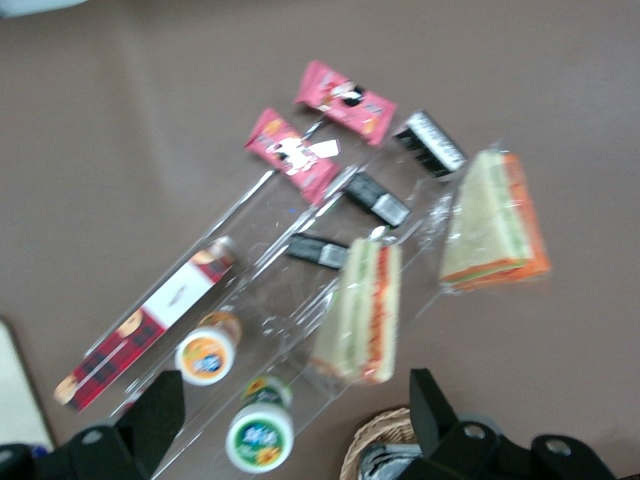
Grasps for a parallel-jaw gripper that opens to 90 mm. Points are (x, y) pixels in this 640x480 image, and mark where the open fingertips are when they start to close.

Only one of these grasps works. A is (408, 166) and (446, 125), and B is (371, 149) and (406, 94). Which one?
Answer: A

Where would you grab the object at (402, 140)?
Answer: [[412, 175], [445, 119]]

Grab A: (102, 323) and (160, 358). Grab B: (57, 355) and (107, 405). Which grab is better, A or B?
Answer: A

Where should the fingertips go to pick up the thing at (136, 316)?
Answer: [[131, 306], [168, 342]]

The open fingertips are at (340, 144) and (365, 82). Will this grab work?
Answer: Yes

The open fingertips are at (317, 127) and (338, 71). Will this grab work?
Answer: Yes

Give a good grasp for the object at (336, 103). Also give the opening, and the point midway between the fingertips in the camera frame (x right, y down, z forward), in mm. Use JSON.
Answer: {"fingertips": [[331, 139], [361, 81]], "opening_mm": 86, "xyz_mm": [29, -171, 506]}

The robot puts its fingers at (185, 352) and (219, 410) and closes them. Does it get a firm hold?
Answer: No

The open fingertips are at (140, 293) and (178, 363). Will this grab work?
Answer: No

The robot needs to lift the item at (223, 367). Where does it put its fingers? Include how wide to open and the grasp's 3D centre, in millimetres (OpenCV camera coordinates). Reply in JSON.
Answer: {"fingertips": [[182, 327], [242, 364]], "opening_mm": 75, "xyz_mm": [-119, 113, 410]}

